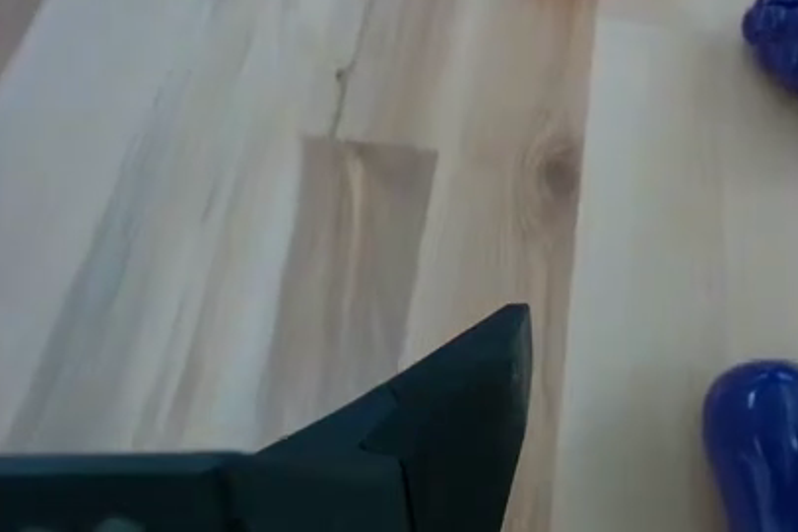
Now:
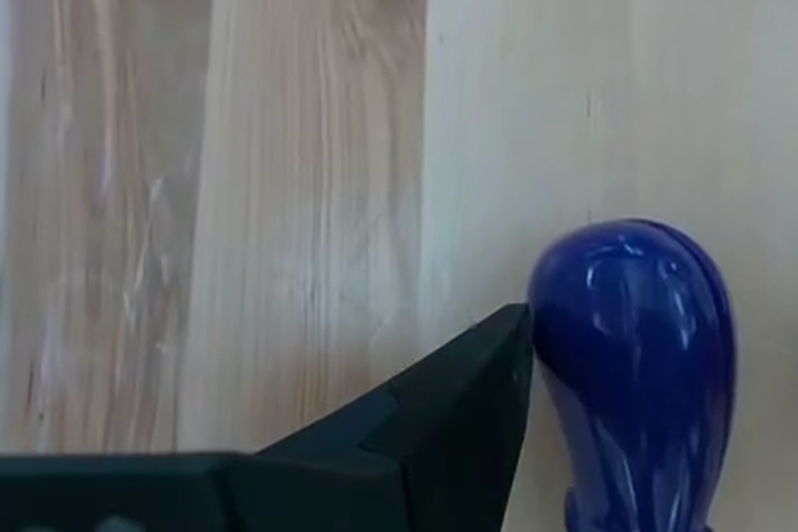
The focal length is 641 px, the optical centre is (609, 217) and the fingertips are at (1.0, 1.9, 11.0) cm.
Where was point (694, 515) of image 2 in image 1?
out of view
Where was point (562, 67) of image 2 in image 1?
[674, 258]
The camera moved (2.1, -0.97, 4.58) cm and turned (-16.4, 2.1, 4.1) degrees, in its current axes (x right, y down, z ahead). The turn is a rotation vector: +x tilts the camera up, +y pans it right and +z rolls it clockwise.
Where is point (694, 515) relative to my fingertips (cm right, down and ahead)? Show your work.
Match in image 1: out of view, so can't triangulate
Depth by eye ≈ 10.6 cm
Right of the camera = (x - centre x) * depth / focal length = (694 - 609) * 10.6 / 641 = 1.4 cm
Down from the camera = (y - centre y) * depth / focal length = (515 - 217) * 10.6 / 641 = 4.9 cm
From the fingertips = (right, down, depth) - fingertips = (1.4, 4.9, 10.6) - (1.0, 1.9, 11.0) = (0.4, 3.0, -0.4) cm
Is that point where the fingertips would close? no
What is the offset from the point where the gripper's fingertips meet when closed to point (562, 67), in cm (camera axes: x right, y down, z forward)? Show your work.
Match in image 1: (674, 258)
Lens distortion: small
Without the rotation = (674, 258) rotated by (16.4, -2.1, -4.1) degrees = (648, 68)
Disparity in x = 648 - 562 = 86 px
Pixels from centre = 648 - 609 = 39 px
Depth = (focal length * move right - pixels from centre * move ahead) / disparity = (641 * 2.1 - 39 * 4.58) / 86 = (1346.1 - 178.62) / 86 = 1167.48 / 86 = 13.6 cm
Right of the camera = (x - centre x) * depth / focal length = (562 - 609) * 13.6 / 641 = -1.0 cm
Down from the camera = (y - centre y) * depth / focal length = (67 - 217) * 13.6 / 641 = -3.2 cm
From the fingertips = (right, down, depth) - fingertips = (-1.0, -3.2, 13.6) - (1.0, 1.9, 11.0) = (-2.0, -5.1, 2.6) cm
Is that point where the fingertips would close? no
